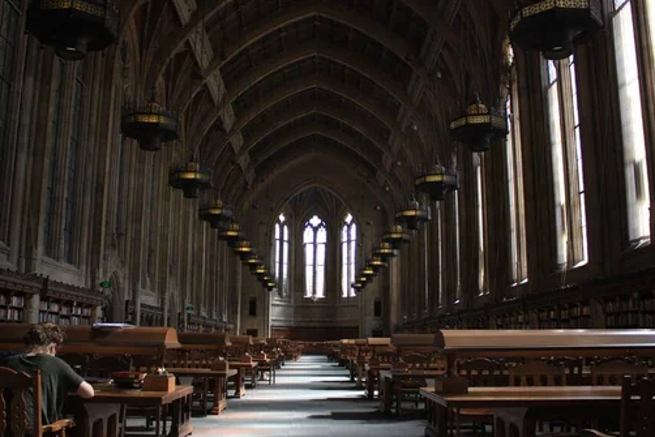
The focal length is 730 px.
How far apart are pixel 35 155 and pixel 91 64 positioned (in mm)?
4360

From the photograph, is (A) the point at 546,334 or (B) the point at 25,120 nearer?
(A) the point at 546,334

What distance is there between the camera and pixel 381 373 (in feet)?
35.9

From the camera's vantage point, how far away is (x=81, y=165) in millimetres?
17743

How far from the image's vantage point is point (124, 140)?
21.7m

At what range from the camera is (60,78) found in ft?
53.7

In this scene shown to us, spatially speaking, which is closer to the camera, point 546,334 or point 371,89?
point 546,334

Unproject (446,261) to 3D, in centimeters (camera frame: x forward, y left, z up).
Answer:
(2933, -478, -173)

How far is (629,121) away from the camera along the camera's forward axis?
1302cm

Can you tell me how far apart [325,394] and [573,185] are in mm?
6957

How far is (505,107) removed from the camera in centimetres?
2077

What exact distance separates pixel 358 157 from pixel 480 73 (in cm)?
2116

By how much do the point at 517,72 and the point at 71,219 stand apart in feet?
37.8

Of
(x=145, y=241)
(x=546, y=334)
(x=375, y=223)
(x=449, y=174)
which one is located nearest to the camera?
(x=546, y=334)

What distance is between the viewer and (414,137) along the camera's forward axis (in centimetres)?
3354

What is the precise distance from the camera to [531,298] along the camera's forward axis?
1679cm

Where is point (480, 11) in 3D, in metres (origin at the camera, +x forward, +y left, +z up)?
(20.70, -4.32, 5.86)

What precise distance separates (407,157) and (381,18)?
916cm

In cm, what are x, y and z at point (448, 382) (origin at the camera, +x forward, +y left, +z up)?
(499, -82, -112)

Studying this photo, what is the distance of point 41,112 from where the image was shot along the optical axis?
1502 centimetres

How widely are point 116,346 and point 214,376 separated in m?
3.04

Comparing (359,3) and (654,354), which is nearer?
(654,354)

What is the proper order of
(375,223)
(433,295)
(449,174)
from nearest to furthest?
(449,174) → (433,295) → (375,223)
